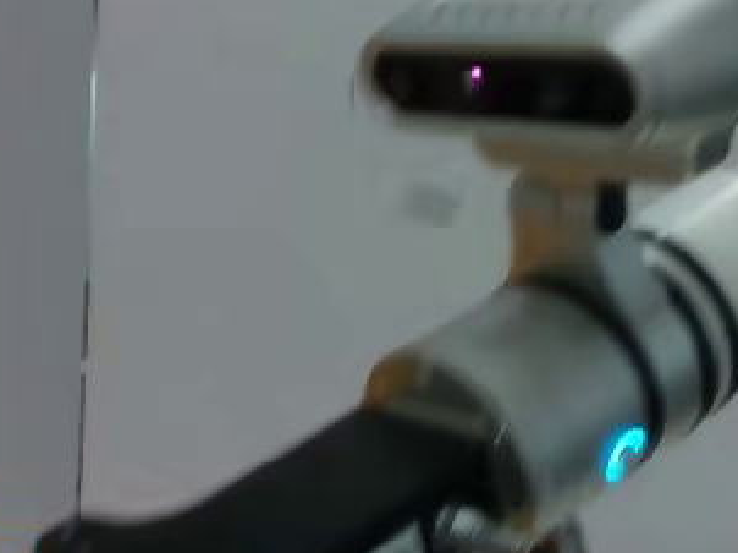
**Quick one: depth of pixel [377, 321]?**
84.7 centimetres

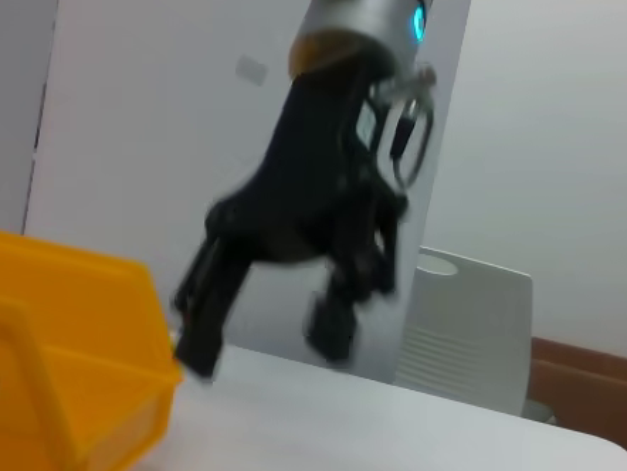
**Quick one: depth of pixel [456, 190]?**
250.0 centimetres

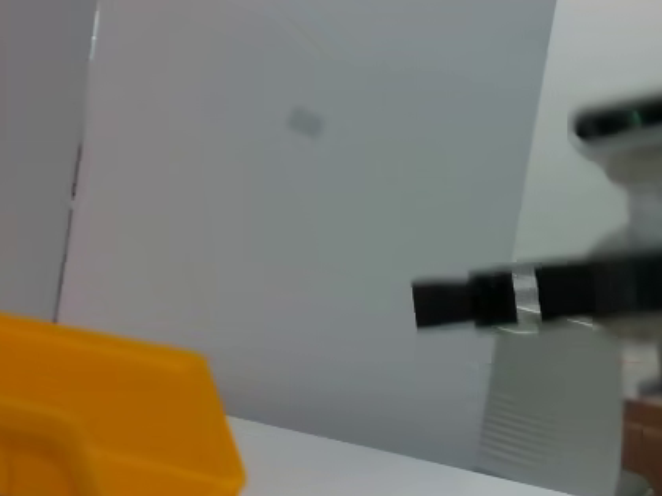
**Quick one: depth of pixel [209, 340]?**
88.3 centimetres

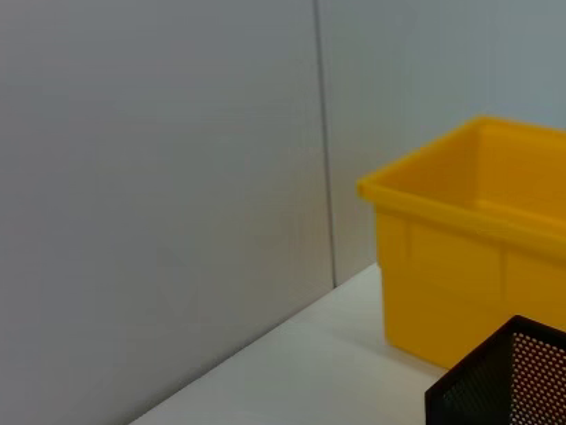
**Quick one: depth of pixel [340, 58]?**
56.2 centimetres

